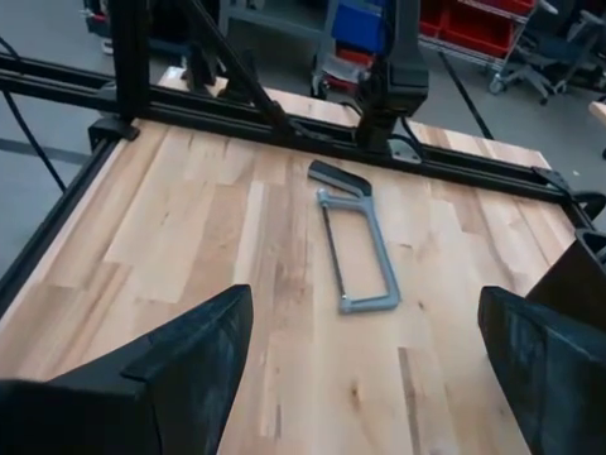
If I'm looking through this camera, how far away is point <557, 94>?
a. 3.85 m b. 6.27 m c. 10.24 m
a
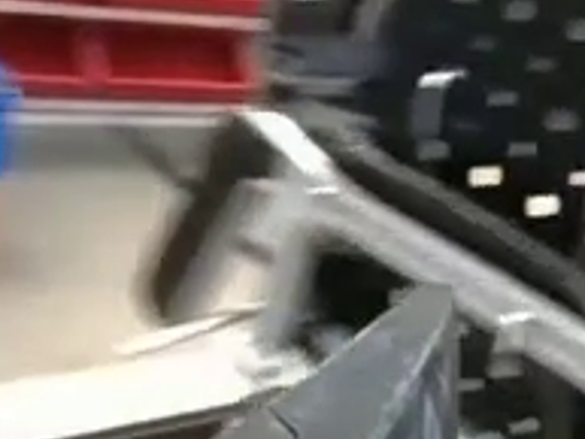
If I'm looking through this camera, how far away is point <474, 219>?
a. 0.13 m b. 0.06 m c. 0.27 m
c
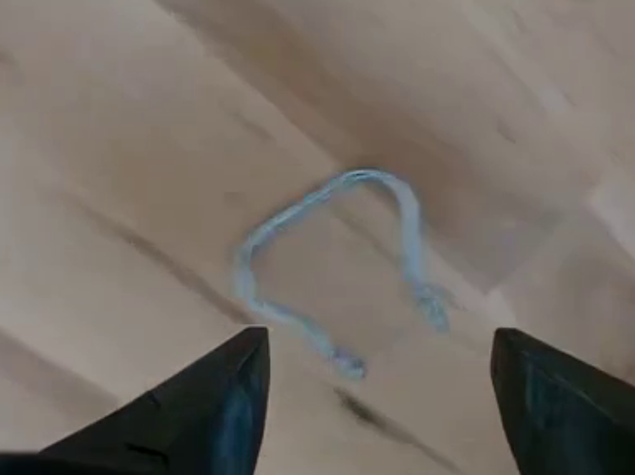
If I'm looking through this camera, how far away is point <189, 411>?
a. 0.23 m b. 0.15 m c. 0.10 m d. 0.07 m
d
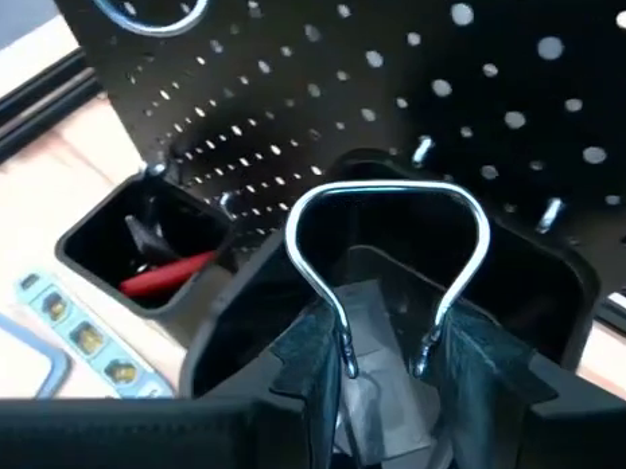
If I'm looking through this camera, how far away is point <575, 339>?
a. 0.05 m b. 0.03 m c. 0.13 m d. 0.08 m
c
